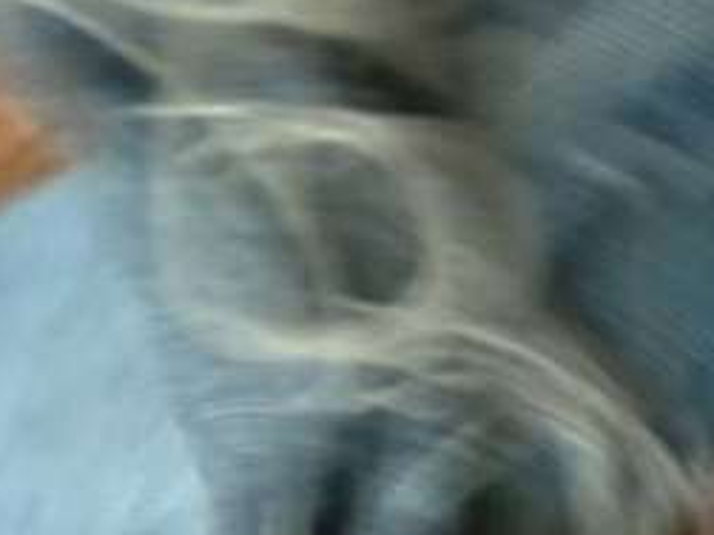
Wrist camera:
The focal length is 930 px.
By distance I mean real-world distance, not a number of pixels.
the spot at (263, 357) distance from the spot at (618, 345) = 10.5 centimeters
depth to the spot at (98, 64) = 28.8 centimeters
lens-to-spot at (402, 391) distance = 24.7 centimeters
